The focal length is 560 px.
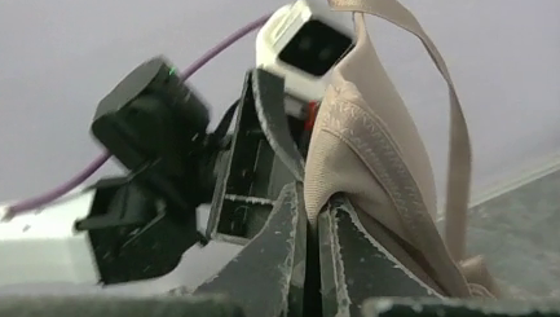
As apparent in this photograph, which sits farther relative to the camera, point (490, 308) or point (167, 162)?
point (167, 162)

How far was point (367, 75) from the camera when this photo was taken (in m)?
0.142

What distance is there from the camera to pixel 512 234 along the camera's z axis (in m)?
0.763

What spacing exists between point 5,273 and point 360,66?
1.172 feet

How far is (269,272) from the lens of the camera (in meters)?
0.088

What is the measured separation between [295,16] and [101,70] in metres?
0.416

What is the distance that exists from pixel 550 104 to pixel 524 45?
0.405 ft

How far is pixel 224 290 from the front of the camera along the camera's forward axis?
0.082 m

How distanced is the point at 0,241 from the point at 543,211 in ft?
2.243

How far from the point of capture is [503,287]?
0.698 m

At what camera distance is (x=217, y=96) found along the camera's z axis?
2.477 ft

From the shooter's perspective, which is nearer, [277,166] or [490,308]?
[490,308]

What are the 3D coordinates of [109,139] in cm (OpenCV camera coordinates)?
(-11.4, -1.4, 38.6)

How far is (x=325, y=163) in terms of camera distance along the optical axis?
12.9 centimetres

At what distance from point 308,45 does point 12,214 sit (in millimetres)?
248

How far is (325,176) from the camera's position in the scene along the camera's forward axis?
128 millimetres

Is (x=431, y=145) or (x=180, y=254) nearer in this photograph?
(x=180, y=254)

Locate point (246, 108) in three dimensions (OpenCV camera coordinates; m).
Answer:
(-0.019, -0.029, 0.324)

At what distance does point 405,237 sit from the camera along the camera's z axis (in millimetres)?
137

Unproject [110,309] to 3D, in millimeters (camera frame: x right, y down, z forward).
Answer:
(-11, 10, 37)

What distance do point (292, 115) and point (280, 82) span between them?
0.105ft

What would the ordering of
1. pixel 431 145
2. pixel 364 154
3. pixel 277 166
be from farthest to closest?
pixel 431 145, pixel 277 166, pixel 364 154

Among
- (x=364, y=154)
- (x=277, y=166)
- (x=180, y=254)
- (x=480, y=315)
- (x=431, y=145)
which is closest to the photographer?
(x=480, y=315)
